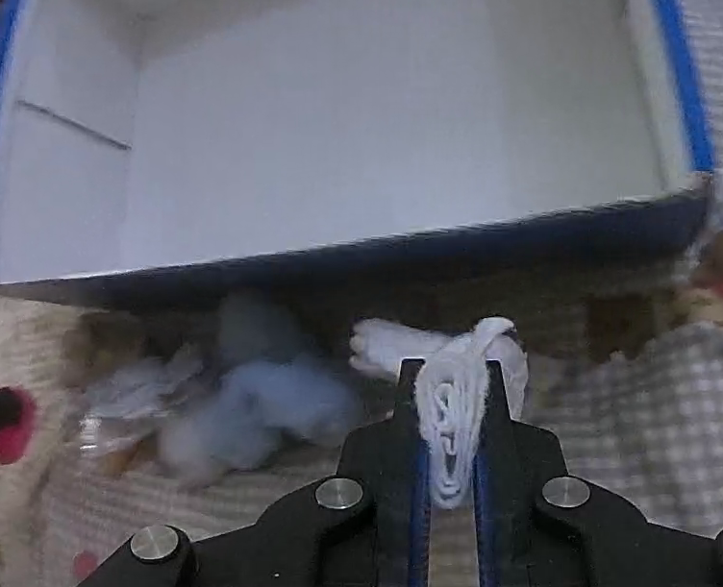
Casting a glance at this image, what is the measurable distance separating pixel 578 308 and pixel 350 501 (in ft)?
0.550

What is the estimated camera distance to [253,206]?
0.315m

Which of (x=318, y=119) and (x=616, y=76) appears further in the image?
(x=318, y=119)

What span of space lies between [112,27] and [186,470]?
0.995 ft

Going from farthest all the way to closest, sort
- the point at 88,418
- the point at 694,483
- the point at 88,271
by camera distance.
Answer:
the point at 88,271
the point at 88,418
the point at 694,483

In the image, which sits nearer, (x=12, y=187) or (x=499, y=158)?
(x=499, y=158)

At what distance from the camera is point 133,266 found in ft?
1.178

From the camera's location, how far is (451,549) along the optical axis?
0.639 feet

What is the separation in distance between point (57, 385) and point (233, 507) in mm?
184

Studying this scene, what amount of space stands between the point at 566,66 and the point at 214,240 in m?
0.207

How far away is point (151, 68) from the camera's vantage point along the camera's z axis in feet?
1.255

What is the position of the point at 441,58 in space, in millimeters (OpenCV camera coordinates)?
(38, -115, 272)

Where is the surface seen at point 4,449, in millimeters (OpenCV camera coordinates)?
(-190, 85, 264)

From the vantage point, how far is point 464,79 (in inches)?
10.43

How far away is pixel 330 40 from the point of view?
0.307 meters

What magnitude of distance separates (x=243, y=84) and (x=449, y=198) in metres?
0.157

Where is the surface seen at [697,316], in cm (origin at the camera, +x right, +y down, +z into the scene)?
(11.8, 1.1, 18.6)

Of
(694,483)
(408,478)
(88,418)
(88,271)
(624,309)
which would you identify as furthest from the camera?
(88,271)

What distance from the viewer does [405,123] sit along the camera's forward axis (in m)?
0.277

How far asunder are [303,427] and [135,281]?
0.080 meters

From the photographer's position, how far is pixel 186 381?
0.243 metres

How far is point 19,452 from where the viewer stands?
270 millimetres

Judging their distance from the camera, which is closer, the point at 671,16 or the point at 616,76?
the point at 671,16
